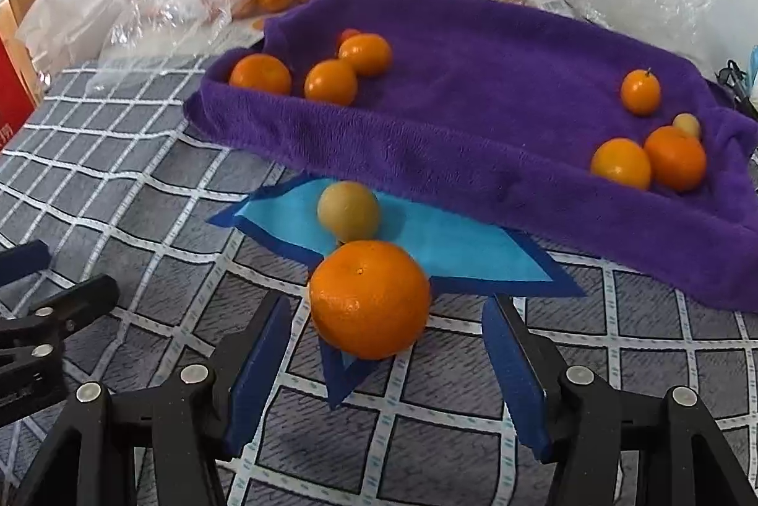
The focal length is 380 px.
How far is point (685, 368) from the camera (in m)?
0.114
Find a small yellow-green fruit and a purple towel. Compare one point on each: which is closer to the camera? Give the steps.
Small yellow-green fruit: at (349, 210), depth ≈ 15.6 cm
Purple towel: at (473, 101), depth ≈ 23.2 cm
Depths: 15.6 < 23.2
Closer: small yellow-green fruit
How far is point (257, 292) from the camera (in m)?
0.150
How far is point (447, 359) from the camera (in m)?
0.131
